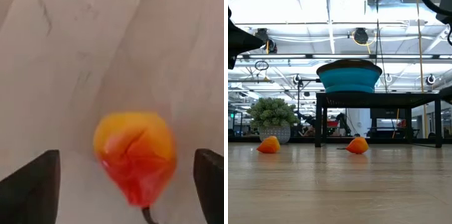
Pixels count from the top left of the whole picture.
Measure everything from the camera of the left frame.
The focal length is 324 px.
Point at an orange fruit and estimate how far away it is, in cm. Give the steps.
Location: (136, 154)
Endpoints: (116, 183), (174, 140)
Span in pixels = √((174 − 116)² + (183 − 140)²) = 72 px
Physical span ≈ 2.5 cm
Distance from the camera = focal length × physical span ÷ span in pixels = 324 × 2.5 ÷ 72 = 11.2 cm
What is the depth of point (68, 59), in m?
0.133
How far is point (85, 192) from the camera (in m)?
0.135
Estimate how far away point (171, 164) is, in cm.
11.1
